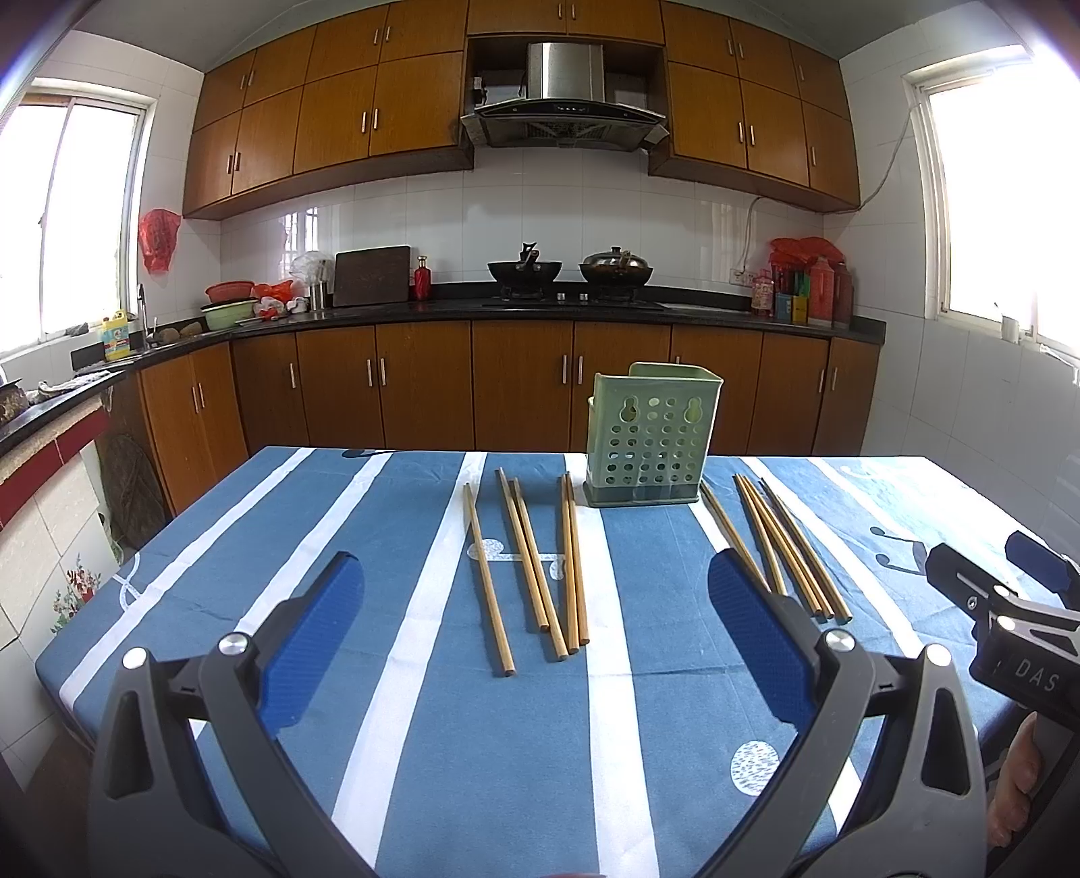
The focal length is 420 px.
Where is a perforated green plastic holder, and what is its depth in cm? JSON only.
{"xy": [650, 419], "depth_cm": 40.7}
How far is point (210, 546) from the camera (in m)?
0.321
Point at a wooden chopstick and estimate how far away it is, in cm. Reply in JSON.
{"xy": [474, 519], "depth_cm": 40.9}
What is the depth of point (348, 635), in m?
0.254
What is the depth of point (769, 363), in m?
1.552
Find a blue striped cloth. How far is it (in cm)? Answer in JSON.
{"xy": [624, 757], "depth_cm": 17.8}
